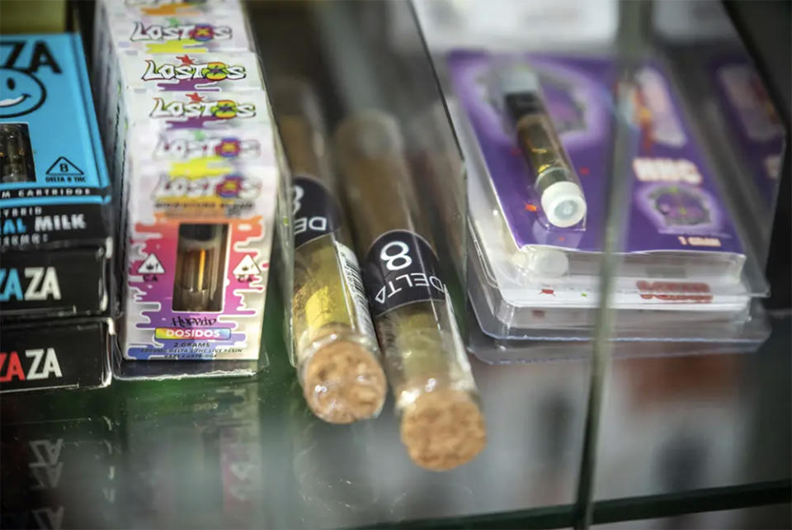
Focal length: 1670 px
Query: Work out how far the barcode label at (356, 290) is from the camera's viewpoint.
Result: The depth is 0.427 m.
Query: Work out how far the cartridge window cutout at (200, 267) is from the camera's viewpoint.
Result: The depth is 0.406 m.
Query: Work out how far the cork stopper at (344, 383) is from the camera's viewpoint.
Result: The depth is 0.402 m.
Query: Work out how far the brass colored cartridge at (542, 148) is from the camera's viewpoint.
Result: The depth is 0.460 m.
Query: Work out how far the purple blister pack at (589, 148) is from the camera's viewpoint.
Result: The depth is 0.477 m.
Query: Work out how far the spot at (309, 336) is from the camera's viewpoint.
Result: The depth is 0.412 m.
